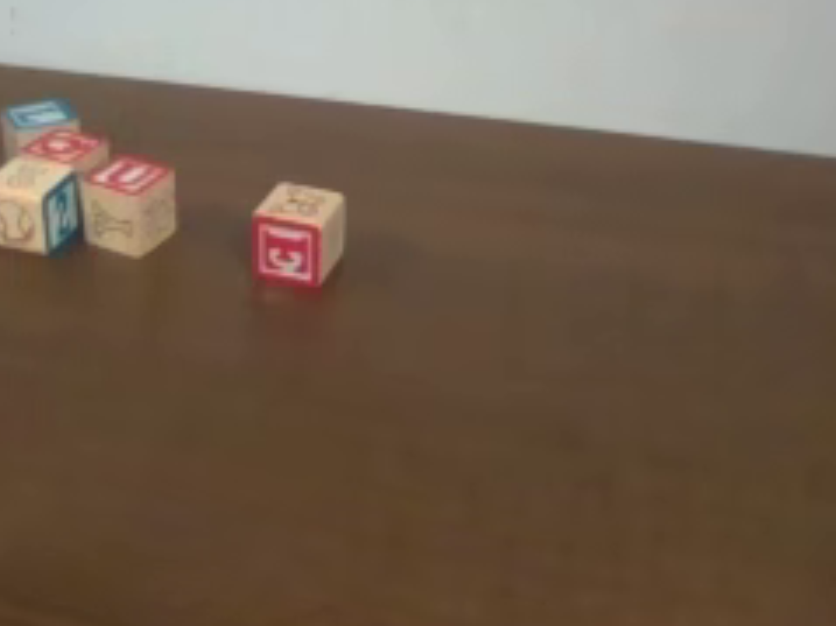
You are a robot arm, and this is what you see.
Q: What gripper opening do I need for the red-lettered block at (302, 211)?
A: 3.8 cm
